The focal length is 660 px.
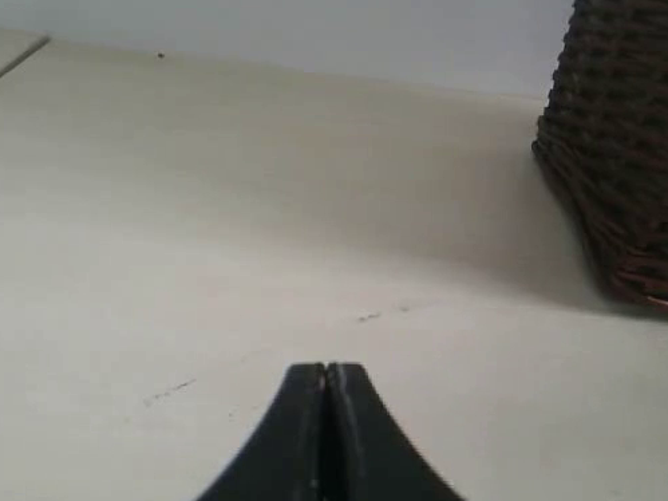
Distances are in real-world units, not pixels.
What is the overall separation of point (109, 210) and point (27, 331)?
119 millimetres

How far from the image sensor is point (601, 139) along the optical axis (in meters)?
0.45

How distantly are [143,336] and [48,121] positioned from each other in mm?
273

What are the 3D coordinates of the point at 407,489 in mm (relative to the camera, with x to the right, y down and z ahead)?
(8, 27, 76)

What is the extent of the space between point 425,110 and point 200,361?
36.9 centimetres

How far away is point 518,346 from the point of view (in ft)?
1.24

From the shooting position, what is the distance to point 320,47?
65.5 cm

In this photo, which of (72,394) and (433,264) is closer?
(72,394)

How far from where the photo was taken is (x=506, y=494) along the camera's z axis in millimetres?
300

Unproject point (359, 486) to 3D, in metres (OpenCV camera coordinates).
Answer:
(0.003, 0.028, 0.078)

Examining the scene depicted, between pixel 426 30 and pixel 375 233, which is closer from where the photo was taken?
pixel 375 233

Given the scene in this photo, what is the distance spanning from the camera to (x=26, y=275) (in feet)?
1.27

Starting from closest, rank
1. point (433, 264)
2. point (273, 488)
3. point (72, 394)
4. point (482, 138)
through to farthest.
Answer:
point (273, 488), point (72, 394), point (433, 264), point (482, 138)

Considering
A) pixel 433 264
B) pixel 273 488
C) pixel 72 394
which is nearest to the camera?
pixel 273 488

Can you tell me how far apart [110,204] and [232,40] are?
0.28 metres

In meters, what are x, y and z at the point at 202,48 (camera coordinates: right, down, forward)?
(-0.134, -0.205, 0.667)

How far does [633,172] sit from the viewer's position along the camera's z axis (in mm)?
408

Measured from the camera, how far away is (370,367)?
13.95 inches

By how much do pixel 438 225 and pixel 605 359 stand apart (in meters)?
0.14

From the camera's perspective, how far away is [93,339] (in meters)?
0.35

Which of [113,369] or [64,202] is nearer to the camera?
[113,369]

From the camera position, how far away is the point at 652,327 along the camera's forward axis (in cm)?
40.0

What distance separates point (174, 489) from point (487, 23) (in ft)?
1.69
